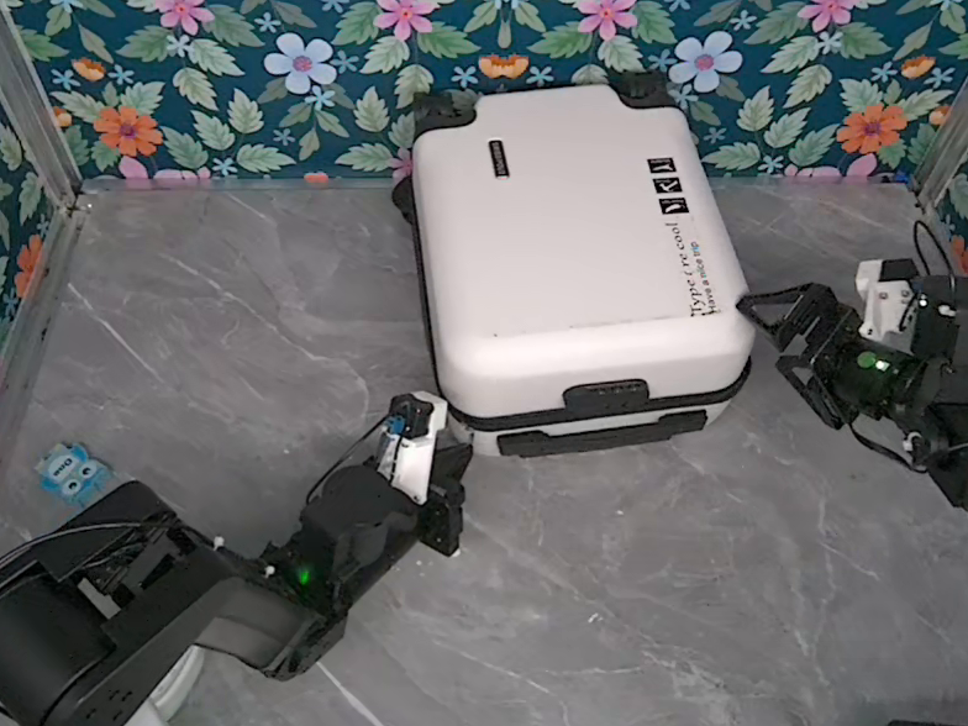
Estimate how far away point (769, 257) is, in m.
1.15
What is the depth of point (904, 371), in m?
0.72
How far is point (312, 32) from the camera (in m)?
1.08
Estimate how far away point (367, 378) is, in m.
1.03
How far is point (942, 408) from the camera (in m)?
0.65
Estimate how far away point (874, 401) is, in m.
0.74
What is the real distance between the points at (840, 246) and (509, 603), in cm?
63.2
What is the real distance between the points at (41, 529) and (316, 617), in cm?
39.9
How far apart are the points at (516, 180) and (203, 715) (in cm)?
58.5
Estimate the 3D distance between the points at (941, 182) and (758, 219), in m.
0.27
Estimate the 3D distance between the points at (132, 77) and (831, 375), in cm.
87.3
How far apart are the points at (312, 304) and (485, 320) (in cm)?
33.3
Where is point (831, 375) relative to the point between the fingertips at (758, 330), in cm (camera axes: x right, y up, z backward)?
2.9, -3.2, 9.6
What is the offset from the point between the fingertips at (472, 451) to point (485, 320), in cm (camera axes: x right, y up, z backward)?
1.1, 13.1, 4.8
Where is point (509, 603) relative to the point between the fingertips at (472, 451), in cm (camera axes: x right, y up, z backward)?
3.6, -14.6, 0.8
